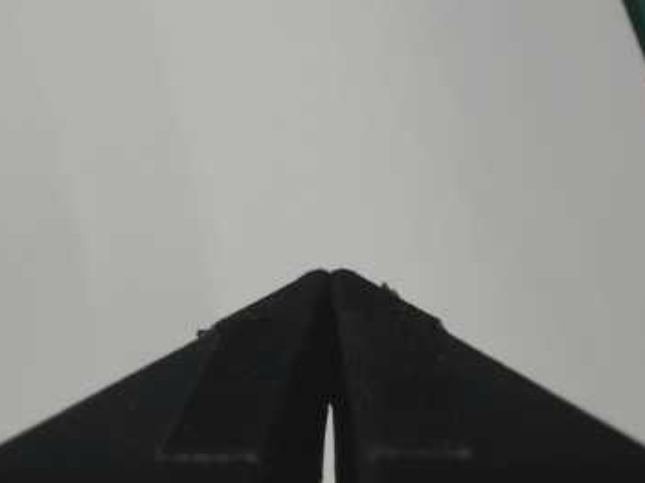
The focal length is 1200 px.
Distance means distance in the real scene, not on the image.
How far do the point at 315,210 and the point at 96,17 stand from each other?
0.313 feet

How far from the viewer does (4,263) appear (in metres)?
0.341

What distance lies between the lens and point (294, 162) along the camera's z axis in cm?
35.7

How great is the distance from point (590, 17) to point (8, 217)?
18.9 cm

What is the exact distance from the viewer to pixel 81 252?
34.3cm

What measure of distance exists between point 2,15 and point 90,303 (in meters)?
0.103

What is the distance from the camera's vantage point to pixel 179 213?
0.349 m

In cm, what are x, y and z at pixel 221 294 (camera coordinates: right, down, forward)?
(-2.9, 1.5, 33.8)

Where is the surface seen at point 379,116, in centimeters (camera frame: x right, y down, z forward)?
(1.7, -3.8, 36.3)

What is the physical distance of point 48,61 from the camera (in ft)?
1.213

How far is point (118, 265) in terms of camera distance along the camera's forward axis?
0.342 meters

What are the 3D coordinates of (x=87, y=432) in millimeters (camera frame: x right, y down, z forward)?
(-18, 15, 92)

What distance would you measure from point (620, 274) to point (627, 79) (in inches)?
2.60

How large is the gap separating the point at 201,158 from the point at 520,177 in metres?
0.095

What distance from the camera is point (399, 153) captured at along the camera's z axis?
1.175 ft

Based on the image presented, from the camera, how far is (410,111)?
0.364 metres

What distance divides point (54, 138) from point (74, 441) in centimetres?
28.0

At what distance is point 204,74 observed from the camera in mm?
369
